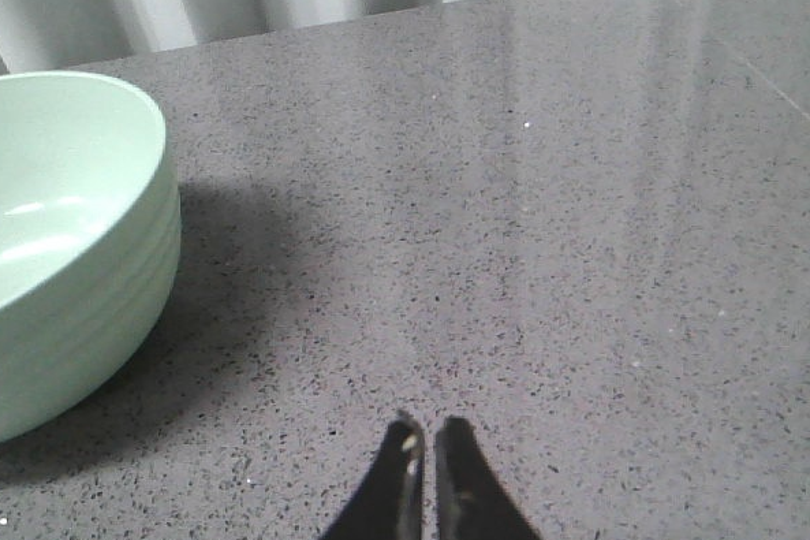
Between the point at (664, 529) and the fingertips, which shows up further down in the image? In the image, the point at (664, 529) appears further down.
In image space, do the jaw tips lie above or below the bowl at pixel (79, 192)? In the picture, the jaw tips are below the bowl at pixel (79, 192).
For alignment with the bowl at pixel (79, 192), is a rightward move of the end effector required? No.
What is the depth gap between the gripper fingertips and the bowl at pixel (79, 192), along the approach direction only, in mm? 253 mm ahead.
